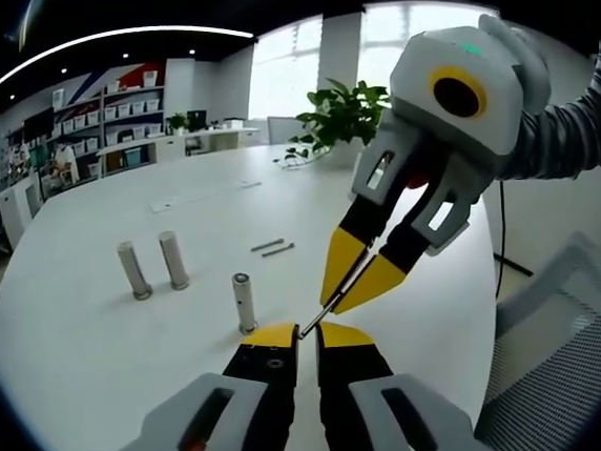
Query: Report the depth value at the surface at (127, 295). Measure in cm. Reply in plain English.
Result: 19.2 cm from the camera.
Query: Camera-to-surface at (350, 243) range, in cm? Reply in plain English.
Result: Roughly 12.3 cm.
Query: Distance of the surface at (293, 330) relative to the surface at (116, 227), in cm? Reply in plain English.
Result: roughly 42.1 cm
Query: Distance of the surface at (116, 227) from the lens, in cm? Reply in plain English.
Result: Roughly 32.1 cm from the viewpoint.
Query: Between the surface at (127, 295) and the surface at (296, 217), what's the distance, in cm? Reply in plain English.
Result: About 31.0 cm.
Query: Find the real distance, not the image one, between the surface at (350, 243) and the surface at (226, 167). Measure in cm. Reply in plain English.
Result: The distance is about 72.4 cm.
